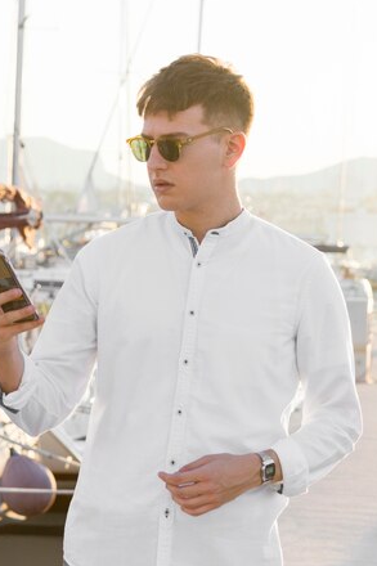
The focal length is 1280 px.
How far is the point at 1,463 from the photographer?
1308 cm

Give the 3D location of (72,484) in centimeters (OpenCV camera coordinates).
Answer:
(-144, 251, 1597)

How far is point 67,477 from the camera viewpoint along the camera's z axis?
15870 mm

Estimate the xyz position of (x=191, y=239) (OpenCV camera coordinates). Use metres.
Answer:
(0.01, -0.09, 2.75)

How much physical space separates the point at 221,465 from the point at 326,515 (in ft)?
20.5

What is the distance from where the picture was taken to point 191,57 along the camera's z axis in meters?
2.66

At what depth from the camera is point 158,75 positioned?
8.76 feet

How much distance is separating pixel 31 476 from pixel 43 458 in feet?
6.78

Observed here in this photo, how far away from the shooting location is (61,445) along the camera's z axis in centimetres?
1484

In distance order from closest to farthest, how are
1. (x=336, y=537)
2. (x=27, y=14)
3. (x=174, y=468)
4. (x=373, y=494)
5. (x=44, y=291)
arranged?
1. (x=174, y=468)
2. (x=336, y=537)
3. (x=373, y=494)
4. (x=27, y=14)
5. (x=44, y=291)

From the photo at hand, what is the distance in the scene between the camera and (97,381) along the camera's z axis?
269cm

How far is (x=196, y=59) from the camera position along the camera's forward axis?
104 inches

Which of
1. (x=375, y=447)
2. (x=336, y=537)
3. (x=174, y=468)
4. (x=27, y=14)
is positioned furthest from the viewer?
(x=27, y=14)

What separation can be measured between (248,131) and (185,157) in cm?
16

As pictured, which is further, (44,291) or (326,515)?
(44,291)

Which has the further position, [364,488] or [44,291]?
[44,291]

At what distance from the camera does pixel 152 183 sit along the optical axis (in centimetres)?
271

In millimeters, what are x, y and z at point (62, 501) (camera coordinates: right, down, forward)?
(-1585, 2740, 16130)

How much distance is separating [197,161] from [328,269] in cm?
36

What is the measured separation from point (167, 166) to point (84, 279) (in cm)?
30

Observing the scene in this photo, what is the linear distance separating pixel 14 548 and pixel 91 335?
39.8 ft

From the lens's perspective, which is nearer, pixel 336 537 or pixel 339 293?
pixel 339 293

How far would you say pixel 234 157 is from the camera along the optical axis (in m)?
2.76
